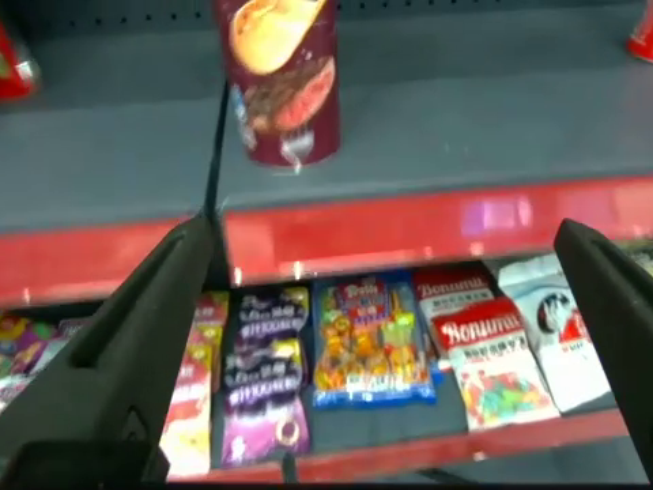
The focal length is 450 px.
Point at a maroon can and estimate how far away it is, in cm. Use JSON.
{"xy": [276, 31], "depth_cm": 22.9}
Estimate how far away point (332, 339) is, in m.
0.64
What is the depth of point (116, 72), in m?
0.39
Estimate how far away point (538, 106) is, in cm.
34.3
